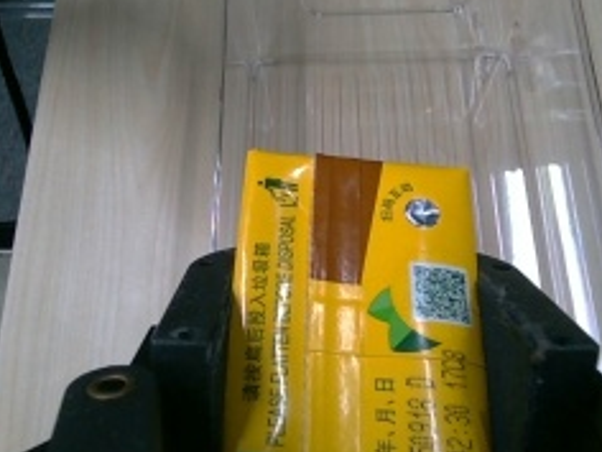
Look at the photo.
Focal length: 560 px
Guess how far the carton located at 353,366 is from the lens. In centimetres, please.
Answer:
7.0 centimetres or so.
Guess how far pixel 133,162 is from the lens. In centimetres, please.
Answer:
31.2 centimetres or so.
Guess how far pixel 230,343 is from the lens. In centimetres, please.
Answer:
7.2 centimetres or so.
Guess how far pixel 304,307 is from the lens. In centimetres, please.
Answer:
7.3 centimetres or so.
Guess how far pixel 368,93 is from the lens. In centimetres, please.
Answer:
32.5 centimetres or so.
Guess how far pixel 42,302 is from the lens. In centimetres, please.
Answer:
28.2 centimetres or so.
